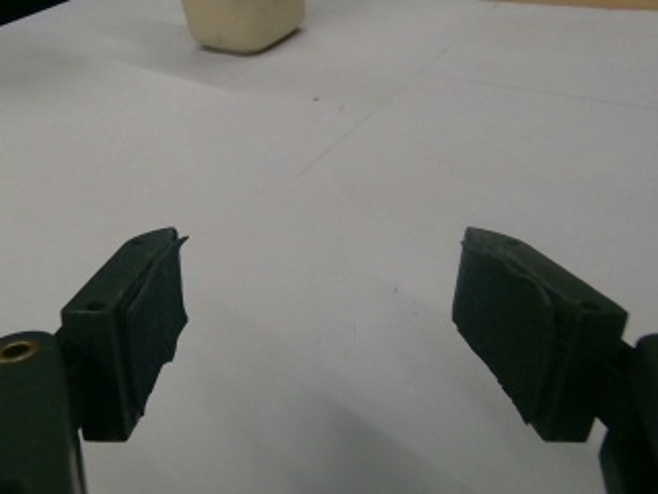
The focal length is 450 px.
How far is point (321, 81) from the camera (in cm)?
29.9
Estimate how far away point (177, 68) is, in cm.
35.0
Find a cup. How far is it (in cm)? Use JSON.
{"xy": [245, 23], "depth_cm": 32.8}
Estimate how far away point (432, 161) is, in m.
0.217
